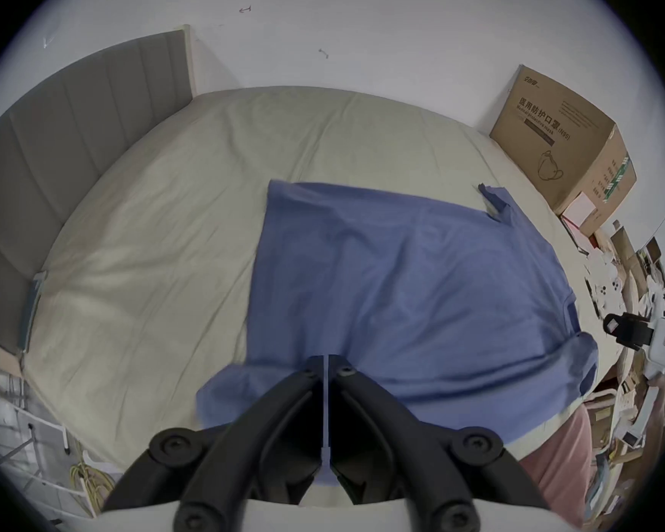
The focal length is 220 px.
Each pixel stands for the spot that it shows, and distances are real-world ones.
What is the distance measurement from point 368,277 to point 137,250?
312 mm

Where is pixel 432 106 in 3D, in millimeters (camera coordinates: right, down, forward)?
(484, -756, 778)

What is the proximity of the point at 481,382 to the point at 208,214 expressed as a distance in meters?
0.408

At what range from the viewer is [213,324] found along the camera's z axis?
18.9 centimetres

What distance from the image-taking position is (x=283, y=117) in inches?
18.45

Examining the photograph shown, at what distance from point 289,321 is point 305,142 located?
0.363m

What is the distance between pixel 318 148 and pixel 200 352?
0.395 m

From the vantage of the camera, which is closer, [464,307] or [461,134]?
[464,307]

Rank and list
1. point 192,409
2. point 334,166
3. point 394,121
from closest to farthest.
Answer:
point 192,409 → point 334,166 → point 394,121

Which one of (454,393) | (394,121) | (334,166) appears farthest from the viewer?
(394,121)

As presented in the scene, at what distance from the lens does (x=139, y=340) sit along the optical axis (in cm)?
16.2

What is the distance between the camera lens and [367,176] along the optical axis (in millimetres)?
355

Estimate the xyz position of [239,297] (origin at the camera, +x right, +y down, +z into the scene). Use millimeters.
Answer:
(-96, 32, 210)

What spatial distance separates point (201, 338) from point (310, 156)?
341 millimetres

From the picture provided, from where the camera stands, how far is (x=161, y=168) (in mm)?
318

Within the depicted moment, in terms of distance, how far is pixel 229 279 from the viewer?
21.8cm

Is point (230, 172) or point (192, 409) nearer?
point (192, 409)

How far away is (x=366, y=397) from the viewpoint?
69 millimetres

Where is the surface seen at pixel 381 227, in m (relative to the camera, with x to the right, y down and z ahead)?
(0.068, -0.053, 0.292)

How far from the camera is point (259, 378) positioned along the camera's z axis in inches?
6.55

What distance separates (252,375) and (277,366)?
0.024 metres

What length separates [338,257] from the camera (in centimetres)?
25.4

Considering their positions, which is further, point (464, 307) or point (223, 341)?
point (464, 307)
